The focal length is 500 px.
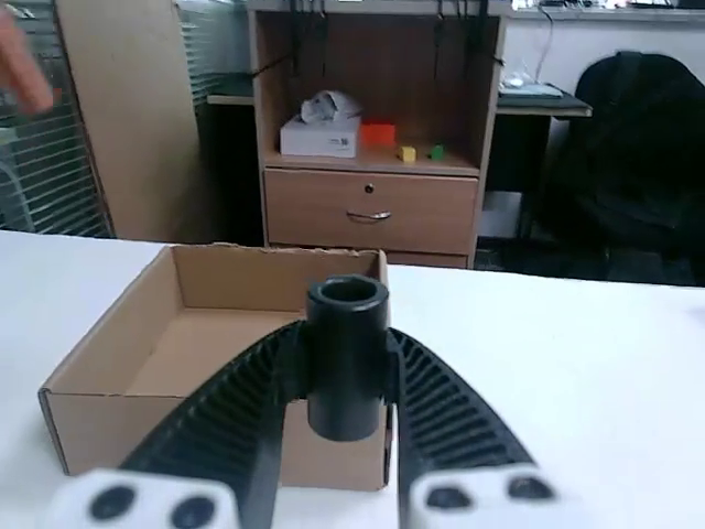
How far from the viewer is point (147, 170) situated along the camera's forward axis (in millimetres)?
1042

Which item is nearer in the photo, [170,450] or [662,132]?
[170,450]

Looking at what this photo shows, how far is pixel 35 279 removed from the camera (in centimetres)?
38.9

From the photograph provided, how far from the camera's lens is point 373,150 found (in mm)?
1124

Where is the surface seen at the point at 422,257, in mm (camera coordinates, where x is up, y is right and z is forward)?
(4, 161, 1081)

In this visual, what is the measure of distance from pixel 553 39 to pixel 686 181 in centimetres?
56.6

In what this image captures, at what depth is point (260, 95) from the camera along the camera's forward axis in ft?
3.255

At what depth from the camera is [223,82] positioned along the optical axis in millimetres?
1418

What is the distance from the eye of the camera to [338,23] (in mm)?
1128

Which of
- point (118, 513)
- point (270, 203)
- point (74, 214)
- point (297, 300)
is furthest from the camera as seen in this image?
point (270, 203)

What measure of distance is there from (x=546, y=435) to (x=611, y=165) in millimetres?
1336

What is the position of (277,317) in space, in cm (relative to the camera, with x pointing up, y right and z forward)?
(-4.0, -4.9, 34.2)

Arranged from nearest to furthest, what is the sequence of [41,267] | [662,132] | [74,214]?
[41,267]
[74,214]
[662,132]

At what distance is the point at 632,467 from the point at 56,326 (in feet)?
1.137

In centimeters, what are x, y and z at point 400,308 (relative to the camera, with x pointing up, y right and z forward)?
(-3.5, 3.8, 35.8)

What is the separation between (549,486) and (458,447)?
16 mm

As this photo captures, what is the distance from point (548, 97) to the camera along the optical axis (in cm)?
133.2

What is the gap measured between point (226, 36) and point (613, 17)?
3.689 ft

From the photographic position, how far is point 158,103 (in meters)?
1.067

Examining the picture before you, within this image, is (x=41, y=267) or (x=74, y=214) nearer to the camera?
(x=41, y=267)

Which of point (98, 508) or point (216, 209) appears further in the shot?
point (216, 209)

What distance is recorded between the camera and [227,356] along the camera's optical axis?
0.304 metres

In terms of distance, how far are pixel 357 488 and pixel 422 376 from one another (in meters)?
0.135
